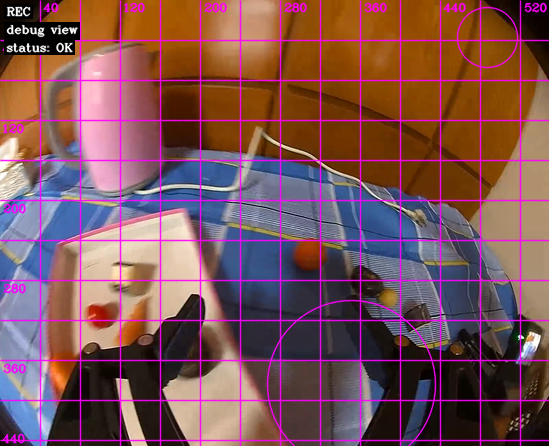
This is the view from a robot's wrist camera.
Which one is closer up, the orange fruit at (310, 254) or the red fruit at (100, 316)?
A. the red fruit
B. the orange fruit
A.
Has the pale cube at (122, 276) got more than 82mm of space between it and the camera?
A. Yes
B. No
A.
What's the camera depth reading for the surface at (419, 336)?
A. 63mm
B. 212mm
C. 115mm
B.
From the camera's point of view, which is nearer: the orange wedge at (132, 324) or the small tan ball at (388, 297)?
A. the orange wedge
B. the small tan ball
A.
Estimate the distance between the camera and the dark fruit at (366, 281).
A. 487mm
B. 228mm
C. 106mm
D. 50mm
B.
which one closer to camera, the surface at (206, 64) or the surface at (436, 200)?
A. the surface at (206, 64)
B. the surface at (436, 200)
A.
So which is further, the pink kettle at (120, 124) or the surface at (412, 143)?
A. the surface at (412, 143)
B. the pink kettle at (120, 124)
A.
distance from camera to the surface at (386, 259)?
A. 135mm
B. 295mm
B.
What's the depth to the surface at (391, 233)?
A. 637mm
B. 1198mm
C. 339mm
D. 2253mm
C.
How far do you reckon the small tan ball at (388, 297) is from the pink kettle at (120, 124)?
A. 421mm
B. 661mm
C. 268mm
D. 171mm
A.
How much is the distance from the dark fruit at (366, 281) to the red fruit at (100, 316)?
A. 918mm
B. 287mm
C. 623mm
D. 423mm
B.
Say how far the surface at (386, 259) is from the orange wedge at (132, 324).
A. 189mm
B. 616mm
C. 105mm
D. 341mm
D.
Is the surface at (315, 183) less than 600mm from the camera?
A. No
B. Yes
B.
